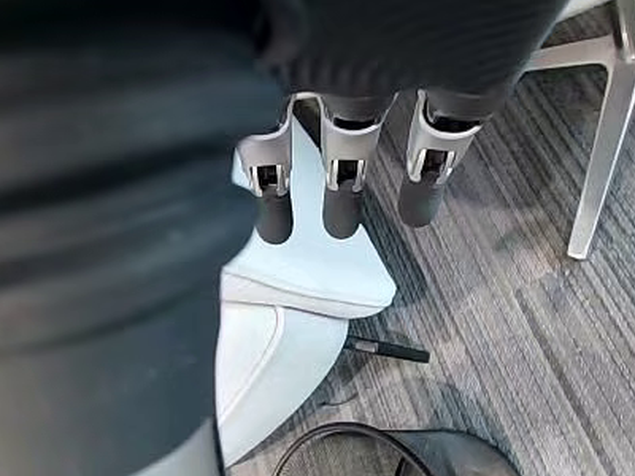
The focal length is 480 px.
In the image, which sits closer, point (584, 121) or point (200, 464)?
point (200, 464)

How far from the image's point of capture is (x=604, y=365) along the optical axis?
545mm

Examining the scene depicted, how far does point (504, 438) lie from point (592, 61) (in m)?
0.462

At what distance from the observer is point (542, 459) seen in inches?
22.26

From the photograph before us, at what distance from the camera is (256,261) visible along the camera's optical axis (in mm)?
411

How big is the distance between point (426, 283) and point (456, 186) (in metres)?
0.148

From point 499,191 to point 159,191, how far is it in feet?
2.200

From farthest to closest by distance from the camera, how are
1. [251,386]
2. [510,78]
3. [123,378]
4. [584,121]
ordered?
[584,121]
[251,386]
[510,78]
[123,378]

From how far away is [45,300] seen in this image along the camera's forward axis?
49 mm

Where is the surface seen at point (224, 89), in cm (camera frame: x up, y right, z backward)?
(1.6, -1.0, -5.3)

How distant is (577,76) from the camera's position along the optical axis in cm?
62.0

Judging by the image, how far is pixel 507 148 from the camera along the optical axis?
66.6cm

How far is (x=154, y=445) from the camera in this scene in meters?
0.057

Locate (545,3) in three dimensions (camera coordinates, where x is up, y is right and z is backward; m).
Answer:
(0.031, 0.030, -0.066)

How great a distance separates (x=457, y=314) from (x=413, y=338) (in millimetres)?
78

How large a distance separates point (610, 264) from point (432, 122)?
0.543 metres

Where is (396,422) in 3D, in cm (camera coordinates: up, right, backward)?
(-27.3, 11.5, -70.0)

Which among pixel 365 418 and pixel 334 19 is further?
pixel 365 418

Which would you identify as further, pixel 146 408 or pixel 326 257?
pixel 326 257

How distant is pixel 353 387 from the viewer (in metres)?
0.762

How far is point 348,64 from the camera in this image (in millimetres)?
69

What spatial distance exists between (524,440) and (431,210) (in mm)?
532

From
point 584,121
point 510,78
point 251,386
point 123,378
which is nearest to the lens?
point 123,378
